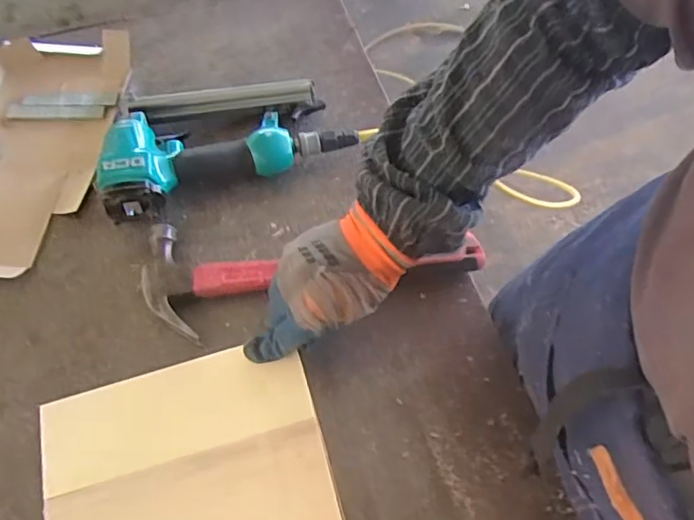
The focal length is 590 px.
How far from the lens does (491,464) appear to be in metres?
0.510

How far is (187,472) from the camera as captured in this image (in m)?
0.487

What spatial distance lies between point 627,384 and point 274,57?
568mm

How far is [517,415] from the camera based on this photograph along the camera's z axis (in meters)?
0.535

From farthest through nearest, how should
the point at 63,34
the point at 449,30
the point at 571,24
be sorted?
the point at 449,30 → the point at 63,34 → the point at 571,24

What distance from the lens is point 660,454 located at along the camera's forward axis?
1.028ft

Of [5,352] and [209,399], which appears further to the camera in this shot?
[5,352]

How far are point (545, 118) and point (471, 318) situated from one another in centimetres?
23.3

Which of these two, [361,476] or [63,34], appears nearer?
[361,476]

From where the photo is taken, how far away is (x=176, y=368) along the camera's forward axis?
524mm

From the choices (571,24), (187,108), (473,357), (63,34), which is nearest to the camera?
(571,24)

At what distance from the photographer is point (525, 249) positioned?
4.883 ft

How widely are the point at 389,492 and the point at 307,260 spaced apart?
21.0cm

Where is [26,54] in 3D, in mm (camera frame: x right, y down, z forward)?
(-381, -245, 703)

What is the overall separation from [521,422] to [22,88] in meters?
0.661

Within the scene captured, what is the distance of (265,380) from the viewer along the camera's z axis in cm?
51.3

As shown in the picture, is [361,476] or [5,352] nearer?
[361,476]

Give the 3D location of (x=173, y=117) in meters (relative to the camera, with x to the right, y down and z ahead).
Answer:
(-0.193, -0.158, 0.658)

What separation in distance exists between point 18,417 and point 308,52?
51.5 centimetres

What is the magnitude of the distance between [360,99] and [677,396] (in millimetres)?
520

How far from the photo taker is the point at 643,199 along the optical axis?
0.421 m

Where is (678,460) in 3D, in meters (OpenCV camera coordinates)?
(0.169, 0.103, 0.302)

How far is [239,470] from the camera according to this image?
1.585ft
